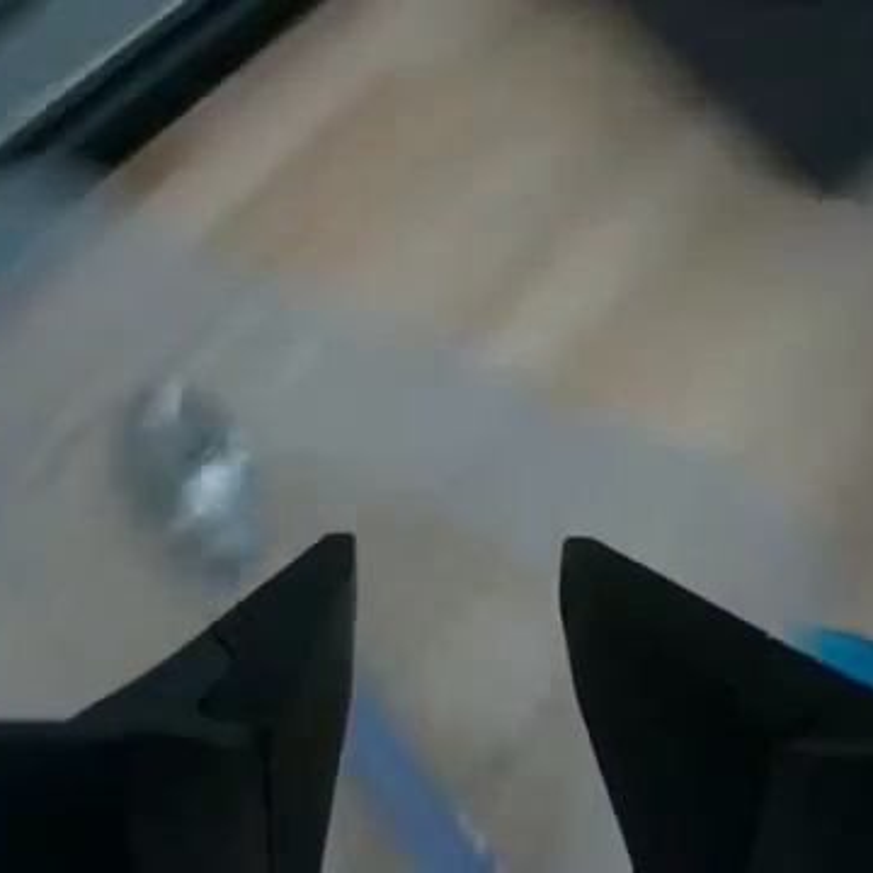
Point the gripper at the lilac strip seen at (408, 765): going by the camera picture, up or down? Answer: down
Distance of the silver spoon bowl seen at (190, 474) from the lens in mm? A rough figure will do. Just the number. Answer: 217
How far forward along the approach axis does the lilac strip seen at (408, 765) sit relative to the gripper's fingertips in mm? A rough figure will do. Just the number. Answer: 62
Give the lateral move that would center the gripper on the silver spoon bowl seen at (190, 474). [mm] A rough figure will do. Just the number. Count right as positive. Answer: -68
